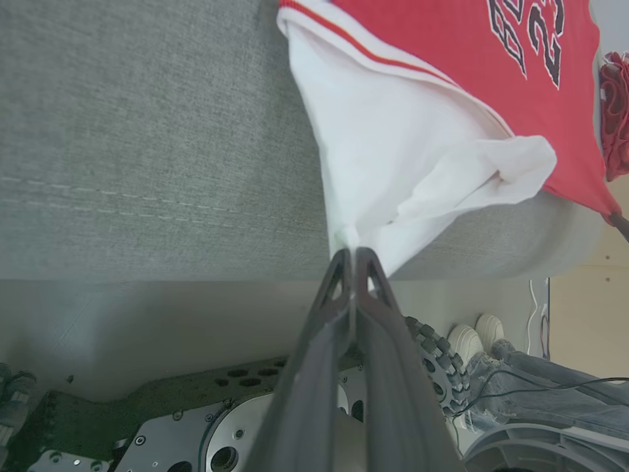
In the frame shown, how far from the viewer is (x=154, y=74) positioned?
12.0 centimetres

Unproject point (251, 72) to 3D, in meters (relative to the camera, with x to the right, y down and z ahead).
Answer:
(-0.026, -0.069, 0.139)

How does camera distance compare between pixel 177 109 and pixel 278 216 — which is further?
pixel 278 216

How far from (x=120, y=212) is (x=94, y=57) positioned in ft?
0.17

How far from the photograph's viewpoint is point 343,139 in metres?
0.13

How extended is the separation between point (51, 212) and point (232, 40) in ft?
0.30

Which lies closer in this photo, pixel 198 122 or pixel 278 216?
pixel 198 122

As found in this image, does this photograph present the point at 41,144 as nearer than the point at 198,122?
Yes

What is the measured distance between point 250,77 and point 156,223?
7.2 centimetres

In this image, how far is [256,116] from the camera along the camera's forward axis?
141 mm

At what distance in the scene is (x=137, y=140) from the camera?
11.7cm

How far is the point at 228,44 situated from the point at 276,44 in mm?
22

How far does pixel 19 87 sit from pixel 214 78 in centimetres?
6.0

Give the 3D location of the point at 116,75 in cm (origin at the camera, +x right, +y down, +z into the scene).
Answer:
(-6.6, -5.4, 11.3)

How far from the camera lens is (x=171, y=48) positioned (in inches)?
4.82

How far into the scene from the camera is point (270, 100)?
144mm

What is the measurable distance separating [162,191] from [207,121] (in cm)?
3.2

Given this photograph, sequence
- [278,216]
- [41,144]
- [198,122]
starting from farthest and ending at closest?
[278,216] → [198,122] → [41,144]

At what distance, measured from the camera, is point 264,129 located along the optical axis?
144 millimetres

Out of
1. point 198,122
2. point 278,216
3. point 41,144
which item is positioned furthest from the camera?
point 278,216

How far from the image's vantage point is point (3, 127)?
9.7 cm

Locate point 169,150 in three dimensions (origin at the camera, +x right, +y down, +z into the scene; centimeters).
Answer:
(-5.3, -3.1, 12.3)

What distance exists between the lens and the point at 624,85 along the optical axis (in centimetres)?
39.3
